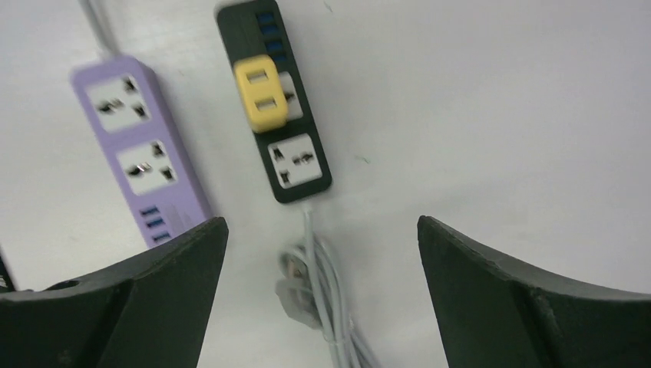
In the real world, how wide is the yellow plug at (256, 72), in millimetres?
26 mm
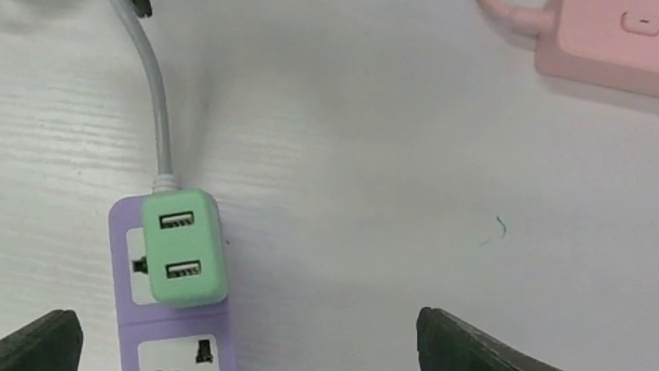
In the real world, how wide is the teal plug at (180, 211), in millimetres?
28 mm
